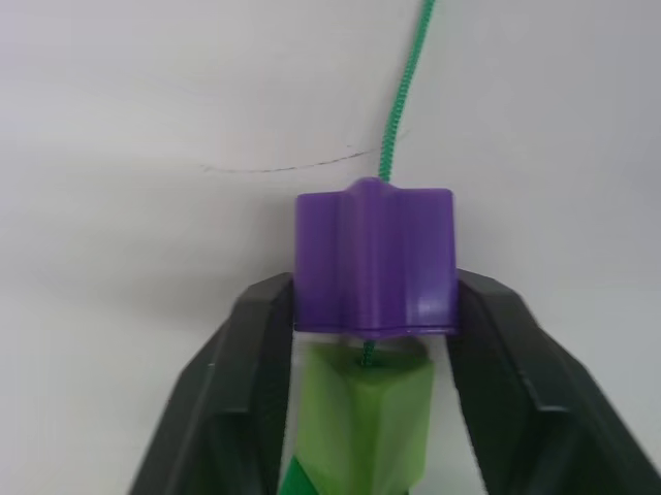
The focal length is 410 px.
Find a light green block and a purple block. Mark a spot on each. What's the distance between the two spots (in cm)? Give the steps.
Light green block: at (364, 417), depth ≈ 8.4 cm
Purple block: at (375, 277), depth ≈ 7.8 cm
Gap in the image plane ≈ 3.0 cm
Depth gap = 8.4 - 7.8 = 0.6 cm
Total distance = √(gap in the image plane² + depth gap²) = √(3.0² + 0.6²) = 3.1 cm
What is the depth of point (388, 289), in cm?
7.8
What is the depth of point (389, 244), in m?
0.081
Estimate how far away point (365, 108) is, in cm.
10.8
